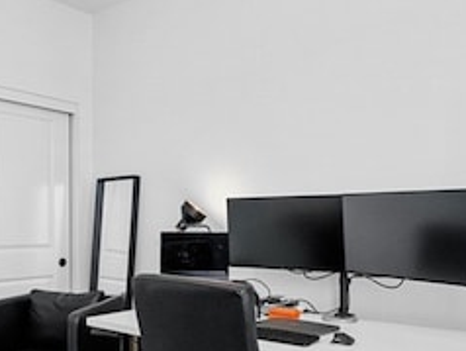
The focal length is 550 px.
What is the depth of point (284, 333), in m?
2.121
